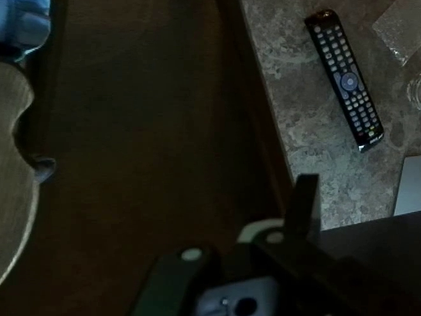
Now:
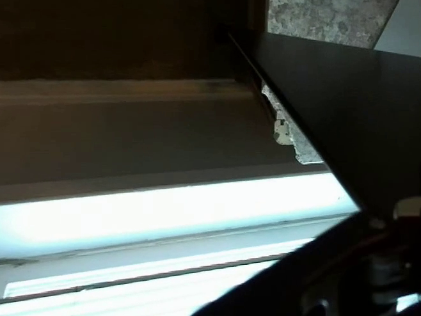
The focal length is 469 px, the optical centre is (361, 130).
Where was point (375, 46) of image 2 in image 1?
[394, 211]
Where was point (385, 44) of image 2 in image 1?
[400, 206]
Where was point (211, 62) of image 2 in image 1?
hidden
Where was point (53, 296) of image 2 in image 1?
out of view
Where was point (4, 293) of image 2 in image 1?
out of view
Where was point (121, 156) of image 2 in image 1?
out of view
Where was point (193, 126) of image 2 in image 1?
out of view
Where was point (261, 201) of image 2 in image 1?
out of view
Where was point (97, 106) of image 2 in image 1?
out of view
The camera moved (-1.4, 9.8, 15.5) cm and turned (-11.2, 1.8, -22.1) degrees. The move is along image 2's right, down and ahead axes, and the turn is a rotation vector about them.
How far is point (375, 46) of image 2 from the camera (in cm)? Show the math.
Match in image 1: (394, 211)
Lens distortion: small
Corrected for the turn = (394, 211) rotated by (11.2, -1.8, 22.1) degrees = (364, 124)
Shift in y = 124 - 46 = 78 px
Pixels from centre = 124 - 130 = -6 px
Depth = (focal length * move down - pixels from centre * move ahead) / shift = (469 * 9.8 - (-6) * 15.5) / 78 = (4596.2 - (-93)) / 78 = 4689.2 / 78 = 60.1 cm
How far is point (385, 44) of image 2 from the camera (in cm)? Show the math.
Match in image 1: (400, 206)
Lens distortion: small
Corrected for the turn = (400, 206) rotated by (11.2, -1.8, 22.1) degrees = (371, 122)
Shift in y = 122 - 44 = 78 px
Pixels from centre = 122 - 130 = -8 px
Depth = (focal length * move down - pixels from centre * move ahead) / shift = (469 * 9.8 - (-8) * 15.5) / 78 = (4596.2 - (-124)) / 78 = 4720.2 / 78 = 60.5 cm
